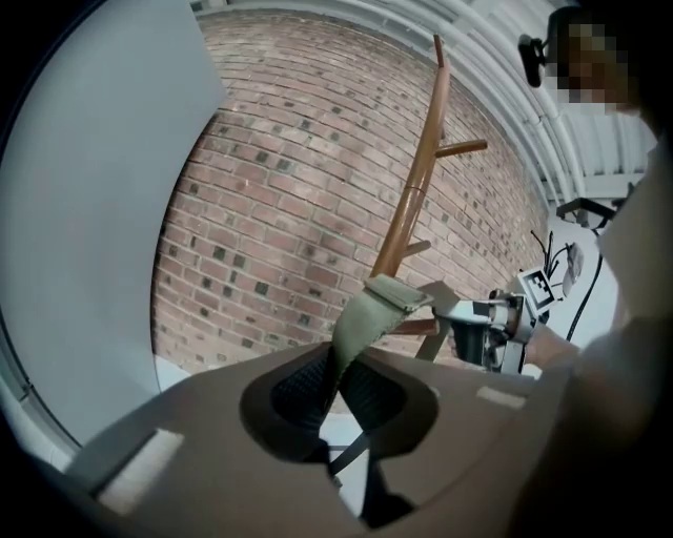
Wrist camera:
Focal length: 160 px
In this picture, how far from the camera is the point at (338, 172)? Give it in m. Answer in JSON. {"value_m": 0.486}
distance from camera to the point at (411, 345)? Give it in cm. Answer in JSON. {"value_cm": 65.2}
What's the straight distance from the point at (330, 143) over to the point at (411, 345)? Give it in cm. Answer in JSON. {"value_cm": 89.3}
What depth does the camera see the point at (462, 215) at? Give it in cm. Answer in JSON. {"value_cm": 59.6}
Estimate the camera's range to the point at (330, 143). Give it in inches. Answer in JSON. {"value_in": 18.3}
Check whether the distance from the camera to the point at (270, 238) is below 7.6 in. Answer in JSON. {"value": false}
